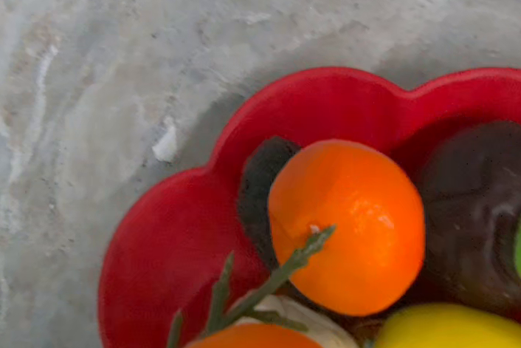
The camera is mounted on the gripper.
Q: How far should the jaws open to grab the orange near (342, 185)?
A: That'd be about 4.5 cm.
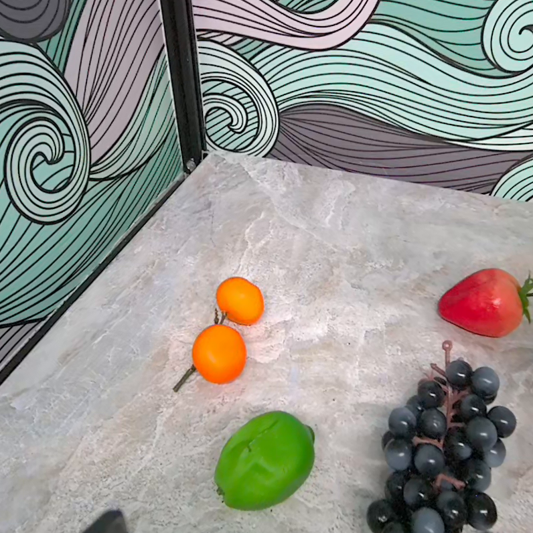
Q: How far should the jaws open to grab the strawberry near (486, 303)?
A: That'd be about 7.2 cm.
